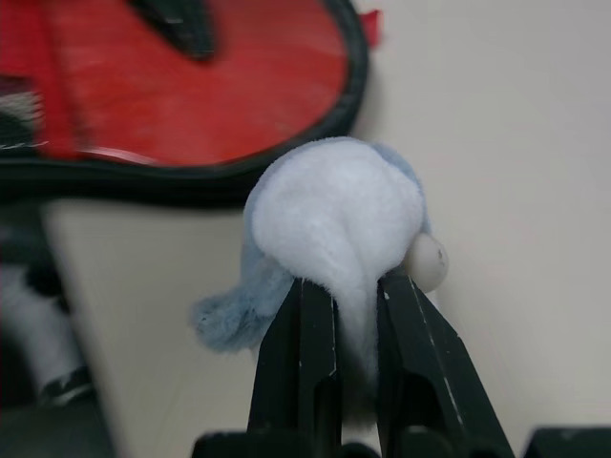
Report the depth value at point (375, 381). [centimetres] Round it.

about 7 cm

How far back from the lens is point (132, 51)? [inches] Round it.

about 7 in

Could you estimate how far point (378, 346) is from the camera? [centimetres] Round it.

about 7 cm

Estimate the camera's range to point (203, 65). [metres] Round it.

about 0.19 m

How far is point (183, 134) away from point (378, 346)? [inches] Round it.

about 5 in

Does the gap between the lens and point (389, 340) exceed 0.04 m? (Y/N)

Y

